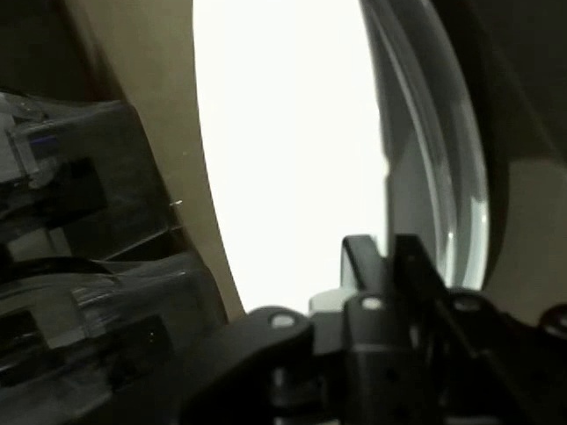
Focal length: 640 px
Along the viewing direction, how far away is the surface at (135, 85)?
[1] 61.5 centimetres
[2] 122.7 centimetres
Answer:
[1] 61.5 centimetres
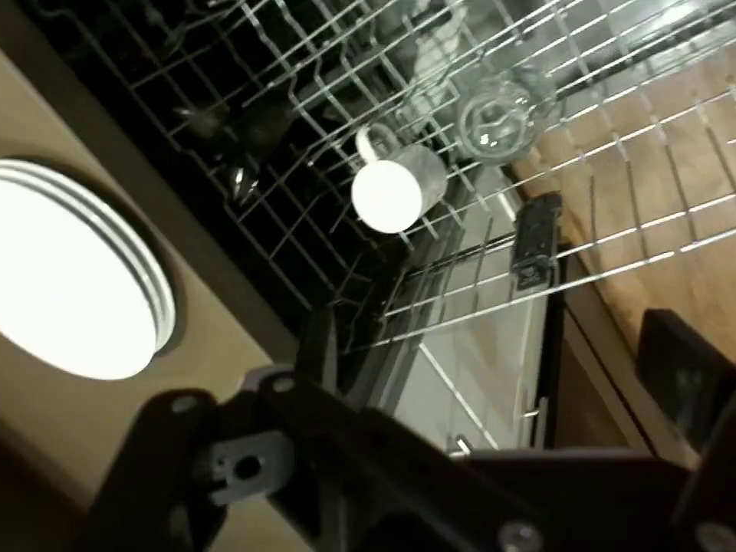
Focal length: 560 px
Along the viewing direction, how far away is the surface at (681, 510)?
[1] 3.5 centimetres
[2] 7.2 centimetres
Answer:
[2] 7.2 centimetres
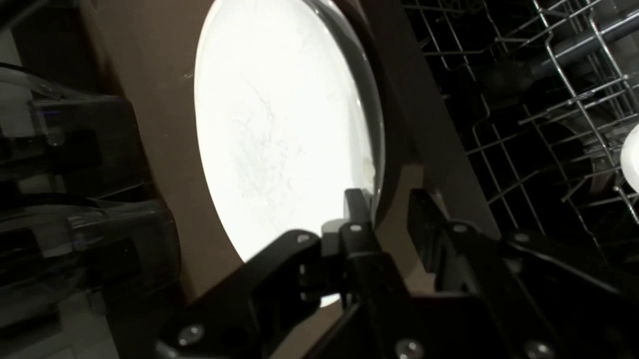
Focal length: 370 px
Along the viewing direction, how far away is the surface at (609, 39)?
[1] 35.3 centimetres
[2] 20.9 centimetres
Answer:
[1] 35.3 centimetres
